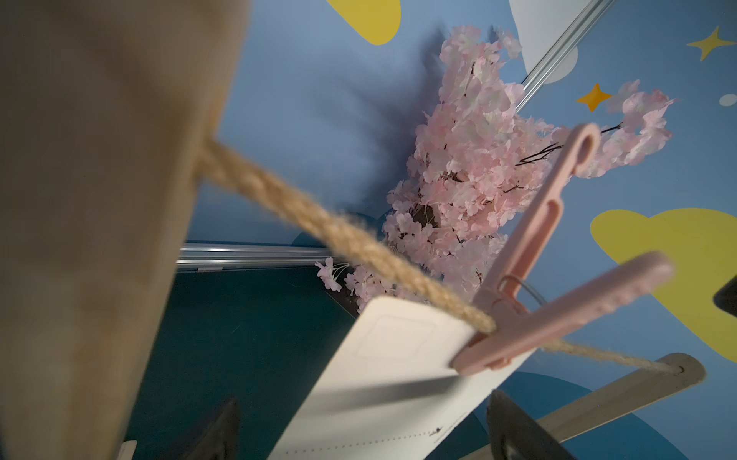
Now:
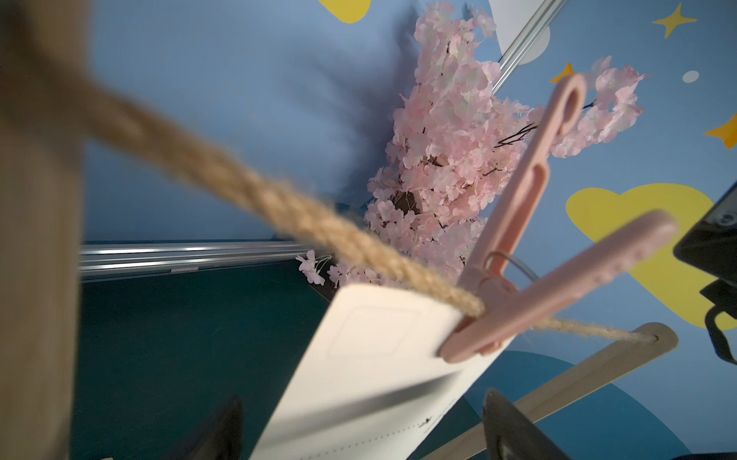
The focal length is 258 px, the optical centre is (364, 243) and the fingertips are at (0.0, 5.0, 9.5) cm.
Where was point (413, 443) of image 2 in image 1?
[422, 452]
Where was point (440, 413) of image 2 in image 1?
[450, 425]
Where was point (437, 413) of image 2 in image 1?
[447, 424]
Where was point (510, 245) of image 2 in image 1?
[524, 271]
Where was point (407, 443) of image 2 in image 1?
[417, 451]
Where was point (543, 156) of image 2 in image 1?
[557, 193]
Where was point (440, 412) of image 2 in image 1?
[450, 423]
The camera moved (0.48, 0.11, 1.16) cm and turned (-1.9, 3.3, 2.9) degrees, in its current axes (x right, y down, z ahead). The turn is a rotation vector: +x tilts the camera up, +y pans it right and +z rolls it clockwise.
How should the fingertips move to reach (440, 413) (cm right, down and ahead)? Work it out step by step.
In image 1: (450, 425)
Lens distortion: small, but non-square pixels can throw off triangulation
Depth by eye ~ 12.9 cm
Right of the camera ~ 3.8 cm
Down from the camera ~ 8.0 cm
From the fingertips = (right, down, depth) - fingertips = (3.8, 8.0, 12.9) - (0.0, 5.0, 9.5) = (3.8, 3.0, 3.4) cm
Between the fingers? no
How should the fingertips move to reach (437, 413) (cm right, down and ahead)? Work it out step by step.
In image 1: (447, 424)
Lens distortion: small, but non-square pixels can throw off triangulation
Depth by eye ~ 12.6 cm
Right of the camera ~ 3.5 cm
Down from the camera ~ 7.7 cm
From the fingertips = (right, down, depth) - fingertips = (3.5, 7.7, 12.6) - (0.0, 5.0, 9.5) = (3.5, 2.7, 3.1) cm
Between the fingers? no
